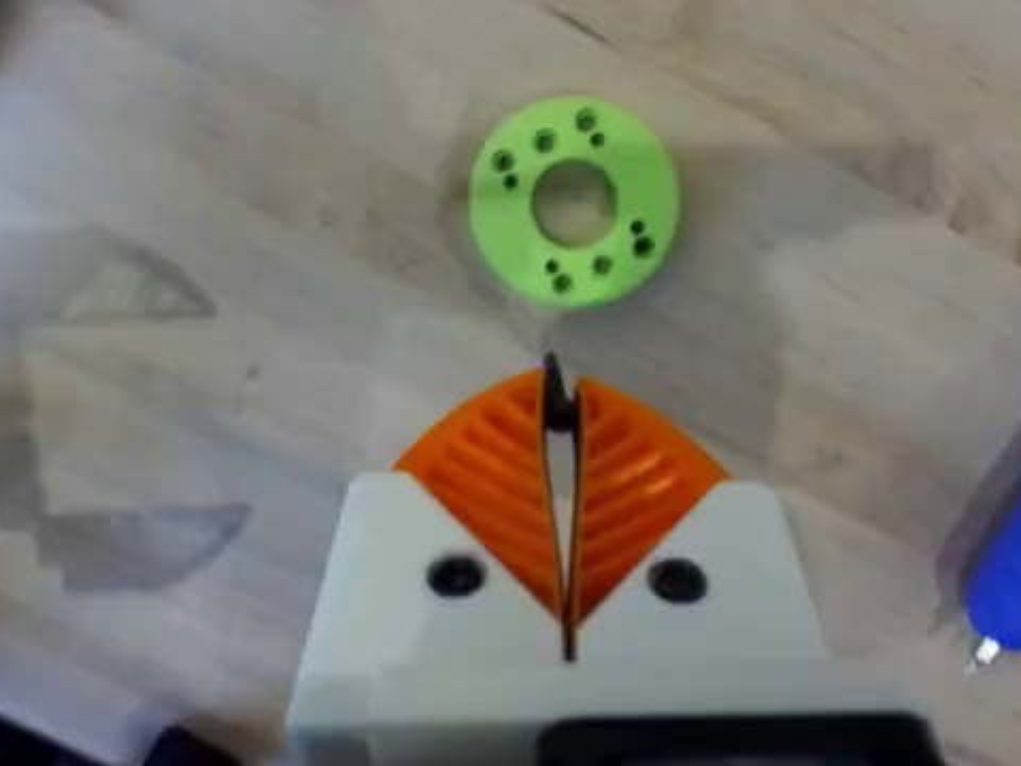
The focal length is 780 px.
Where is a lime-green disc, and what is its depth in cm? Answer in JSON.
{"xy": [571, 128], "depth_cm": 31.8}
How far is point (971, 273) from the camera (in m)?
0.346
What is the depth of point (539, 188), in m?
0.341
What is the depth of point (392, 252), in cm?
35.2
